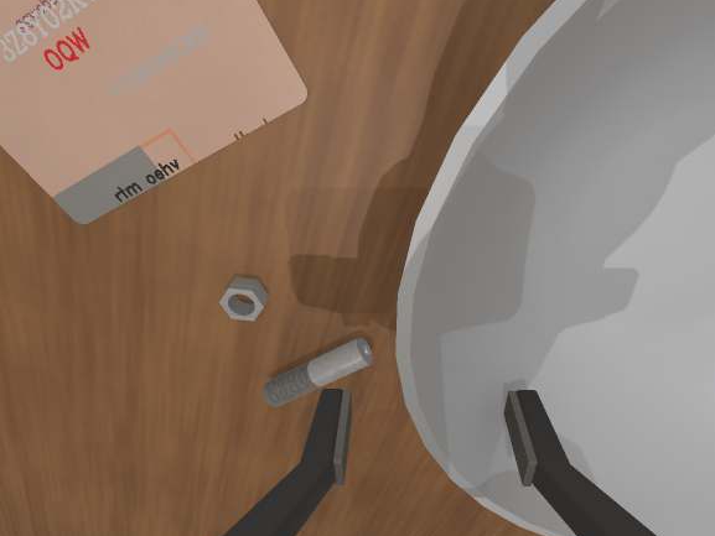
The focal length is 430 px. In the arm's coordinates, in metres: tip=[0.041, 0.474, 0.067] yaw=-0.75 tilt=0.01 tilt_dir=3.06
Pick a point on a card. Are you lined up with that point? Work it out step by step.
Card: at (133, 79)
Where the gripper would land: (424, 331)
Offset right in the picture ~ -0.079 m
Offset up in the picture ~ 0.083 m
Picture right, in the arm's axes = (cos(yaw), sin(yaw)) = (cos(-0.75), sin(-0.75)) = (0.732, -0.682)
Picture up, in the arm's axes = (-sin(yaw), cos(yaw)) = (0.682, 0.732)
Move = offset right * picture right + offset up * picture up = -0.079 * (0.732, -0.682) + 0.083 * (0.682, 0.732) = (-0.001, 0.115) m
Goal = tip + move = (0.041, 0.474) + (-0.001, 0.115) = (0.040, 0.589) m
Length of the move = sqrt((-0.001)**2 + 0.115**2) = 0.115 m
Lined up (within 0.02 m)? 0.115 >= 0.02, so no
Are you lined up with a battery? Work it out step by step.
Battery: at (317, 371)
Where the gripper would land: (424, 331)
Offset right in the picture ~ -0.038 m
Offset up in the picture ~ -0.012 m
Picture right, in the arm's axes = (cos(yaw), sin(yaw)) = (cos(-0.75), sin(-0.75)) = (0.732, -0.682)
Picture up, in the arm's axes = (-sin(yaw), cos(yaw)) = (0.682, 0.732)
Move = offset right * picture right + offset up * picture up = -0.038 * (0.732, -0.682) + (-0.012) * (0.682, 0.732) = (-0.036, 0.017) m
Goal = tip + move = (0.041, 0.474) + (-0.036, 0.017) = (0.005, 0.491) m
Length of the move = sqrt((-0.036)**2 + 0.017**2) = 0.040 m
Lined up (within 0.02 m)? 0.040 >= 0.02, so no
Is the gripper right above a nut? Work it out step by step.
Nut: at (239, 306)
Where the gripper would land: (424, 331)
Offset right in the picture ~ -0.064 m
Offset up in the picture ~ 0.013 m
Picture right, in the arm's axes = (cos(yaw), sin(yaw)) = (cos(-0.75), sin(-0.75)) = (0.732, -0.682)
Picture up, in the arm's axes = (-sin(yaw), cos(yaw)) = (0.682, 0.732)
Move = offset right * picture right + offset up * picture up = -0.064 * (0.732, -0.682) + 0.013 * (0.682, 0.732) = (-0.038, 0.053) m
Goal = tip + move = (0.041, 0.474) + (-0.038, 0.053) = (0.003, 0.527) m
Length of the move = sqrt((-0.038)**2 + 0.053**2) = 0.065 m
Lined up (within 0.02 m)? 0.065 >= 0.02, so no
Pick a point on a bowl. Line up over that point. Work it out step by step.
Bowl: at (621, 264)
Where the gripper would land: (424, 331)
Offset right in the picture ~ 0.061 m
Offset up in the picture ~ 0.032 m
Picture right, in the arm's axes = (cos(yaw), sin(yaw)) = (cos(-0.75), sin(-0.75)) = (0.732, -0.682)
Picture up, in the arm's axes = (-sin(yaw), cos(yaw)) = (0.682, 0.732)
Move = offset right * picture right + offset up * picture up = 0.061 * (0.732, -0.682) + 0.032 * (0.682, 0.732) = (0.066, -0.018) m
Goal = tip + move = (0.041, 0.474) + (0.066, -0.018) = (0.107, 0.456) m
Length of the move = sqrt(0.066**2 + (-0.018)**2) = 0.068 m
Already lined up (within 0.02 m)? 0.068 >= 0.02, so no
